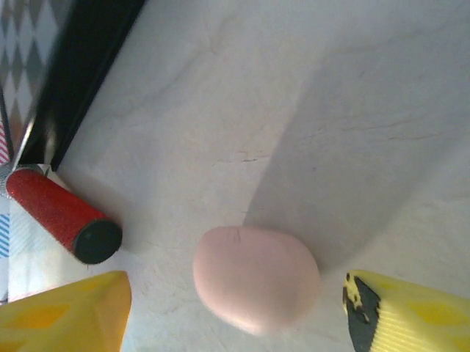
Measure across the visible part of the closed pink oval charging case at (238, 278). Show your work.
Actual span ≈ 6.0 cm
Opposite edges: (193, 271), (319, 291)
Span in the image = √((319 − 193)² + (291 − 271)²) = 128 px
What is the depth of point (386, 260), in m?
0.108
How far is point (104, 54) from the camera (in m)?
0.237
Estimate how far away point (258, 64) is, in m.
0.146
